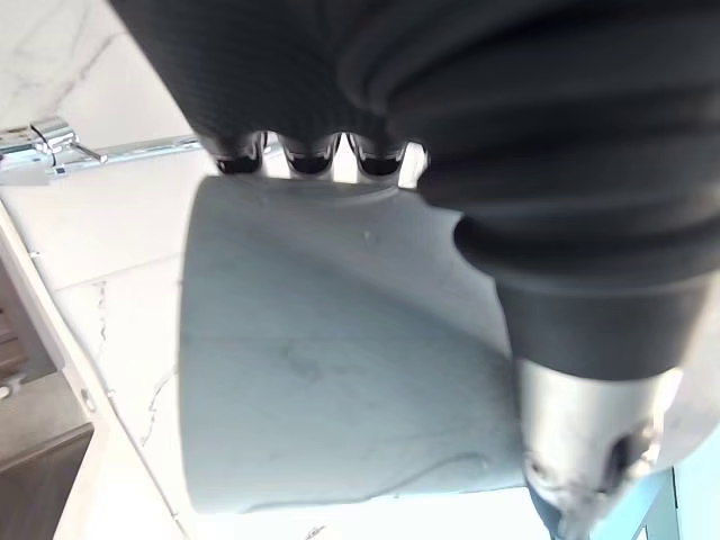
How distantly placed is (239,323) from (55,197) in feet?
1.575

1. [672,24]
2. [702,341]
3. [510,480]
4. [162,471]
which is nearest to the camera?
[672,24]

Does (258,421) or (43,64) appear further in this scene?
(43,64)

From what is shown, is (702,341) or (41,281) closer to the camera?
(702,341)

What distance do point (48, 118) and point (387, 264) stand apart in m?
0.522

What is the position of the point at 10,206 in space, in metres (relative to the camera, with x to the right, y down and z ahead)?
(-0.407, -0.082, 0.377)

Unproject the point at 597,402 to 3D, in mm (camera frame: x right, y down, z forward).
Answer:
(44, 24, 66)

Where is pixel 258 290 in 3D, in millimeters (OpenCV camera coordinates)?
(-28, 3, 84)

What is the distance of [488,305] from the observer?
0.292 ft

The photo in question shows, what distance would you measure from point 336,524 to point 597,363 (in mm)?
701

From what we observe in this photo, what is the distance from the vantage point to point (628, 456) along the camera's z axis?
7.0cm

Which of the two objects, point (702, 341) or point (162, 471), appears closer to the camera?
point (702, 341)

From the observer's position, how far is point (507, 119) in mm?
47

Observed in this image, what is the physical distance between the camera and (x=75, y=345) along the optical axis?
1.353 feet

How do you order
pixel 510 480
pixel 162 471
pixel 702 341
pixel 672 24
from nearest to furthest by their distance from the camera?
pixel 672 24
pixel 702 341
pixel 510 480
pixel 162 471

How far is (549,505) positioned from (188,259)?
0.106 meters

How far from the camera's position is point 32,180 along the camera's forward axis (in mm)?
388

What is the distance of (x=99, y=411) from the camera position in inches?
16.80

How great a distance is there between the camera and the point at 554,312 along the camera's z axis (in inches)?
2.37

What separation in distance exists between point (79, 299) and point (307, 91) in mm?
492

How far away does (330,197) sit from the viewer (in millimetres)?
100

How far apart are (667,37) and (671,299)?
37 mm

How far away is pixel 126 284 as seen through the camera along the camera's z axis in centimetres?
44.1
